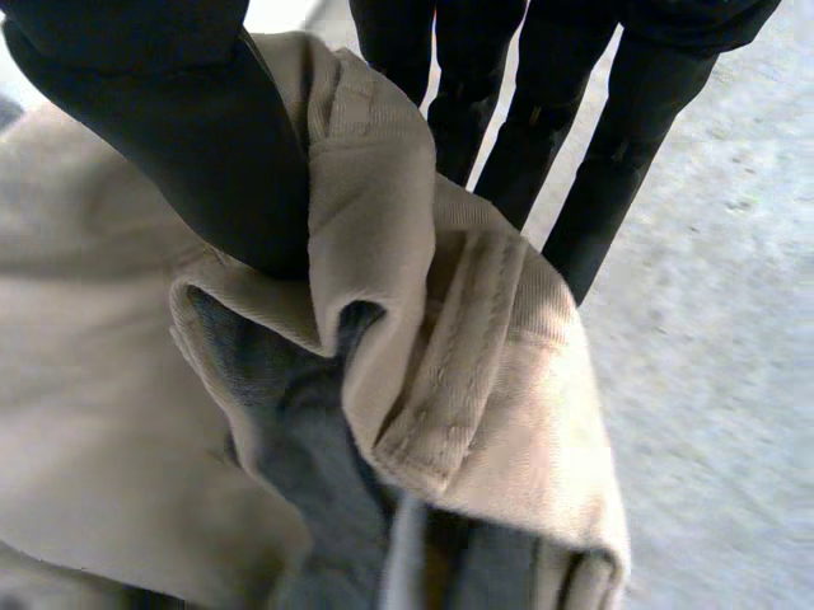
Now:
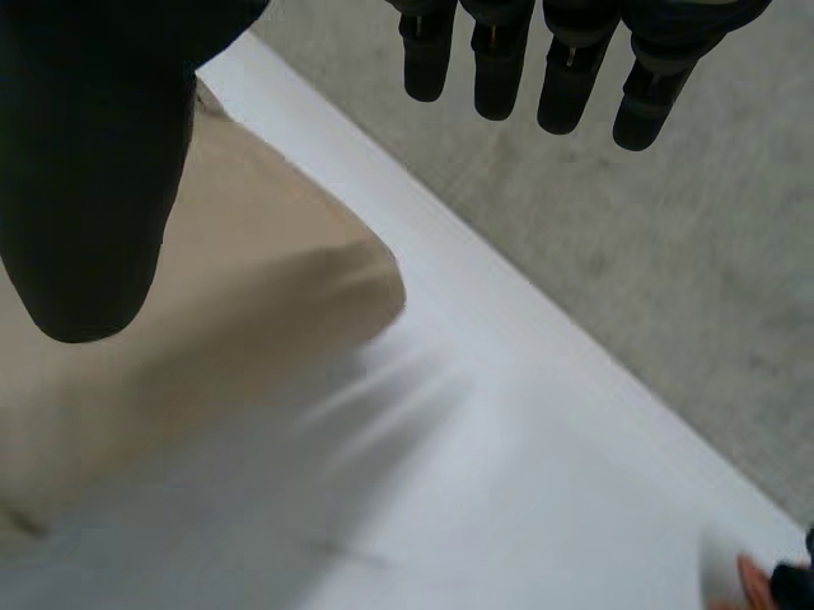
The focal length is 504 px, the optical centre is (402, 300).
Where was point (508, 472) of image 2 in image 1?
out of view
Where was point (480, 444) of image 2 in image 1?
out of view
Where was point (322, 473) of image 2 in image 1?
out of view
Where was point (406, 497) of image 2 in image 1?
out of view
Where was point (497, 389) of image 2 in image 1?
out of view
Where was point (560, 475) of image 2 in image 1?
out of view
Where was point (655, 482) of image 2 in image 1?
out of view
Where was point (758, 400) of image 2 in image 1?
out of view
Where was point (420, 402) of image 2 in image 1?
out of view
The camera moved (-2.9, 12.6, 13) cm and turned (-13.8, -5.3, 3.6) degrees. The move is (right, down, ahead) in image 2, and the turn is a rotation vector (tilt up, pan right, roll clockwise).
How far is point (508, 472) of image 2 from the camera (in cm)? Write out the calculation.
Match in image 1: out of view, so can't triangulate
Estimated depth: about 30.8 cm
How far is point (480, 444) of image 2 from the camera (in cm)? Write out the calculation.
Match in image 1: out of view, so can't triangulate
Estimated depth: about 31.3 cm
